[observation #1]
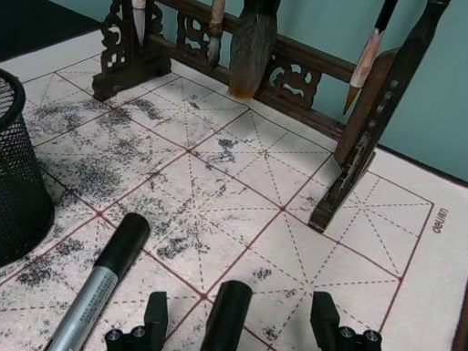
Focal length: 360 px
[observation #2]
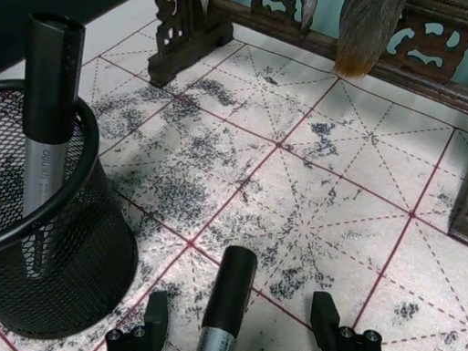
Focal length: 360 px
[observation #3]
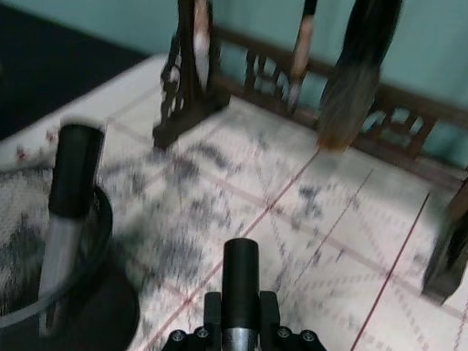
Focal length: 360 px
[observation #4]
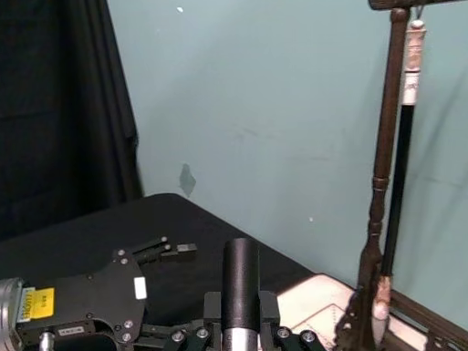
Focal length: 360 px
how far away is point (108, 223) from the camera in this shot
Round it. 65 cm
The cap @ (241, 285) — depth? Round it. 16 cm
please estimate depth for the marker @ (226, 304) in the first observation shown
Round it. 20 cm
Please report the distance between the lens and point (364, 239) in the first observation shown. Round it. 27 cm
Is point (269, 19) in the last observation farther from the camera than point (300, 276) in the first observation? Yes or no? Yes
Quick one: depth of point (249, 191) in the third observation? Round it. 30 cm
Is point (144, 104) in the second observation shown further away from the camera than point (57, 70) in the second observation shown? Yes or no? Yes
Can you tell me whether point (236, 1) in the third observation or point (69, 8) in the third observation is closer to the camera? Point (236, 1) in the third observation
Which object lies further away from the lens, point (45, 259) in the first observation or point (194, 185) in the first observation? Point (194, 185) in the first observation
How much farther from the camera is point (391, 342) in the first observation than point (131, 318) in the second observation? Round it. 3 cm
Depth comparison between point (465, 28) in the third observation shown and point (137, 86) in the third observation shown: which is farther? Point (137, 86) in the third observation shown
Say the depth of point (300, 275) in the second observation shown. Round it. 20 cm
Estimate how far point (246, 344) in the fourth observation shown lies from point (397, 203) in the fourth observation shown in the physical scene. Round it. 16 cm
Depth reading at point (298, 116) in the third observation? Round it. 28 cm
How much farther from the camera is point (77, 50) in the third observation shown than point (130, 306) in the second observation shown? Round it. 28 cm
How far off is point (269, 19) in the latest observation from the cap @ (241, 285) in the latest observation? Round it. 39 cm
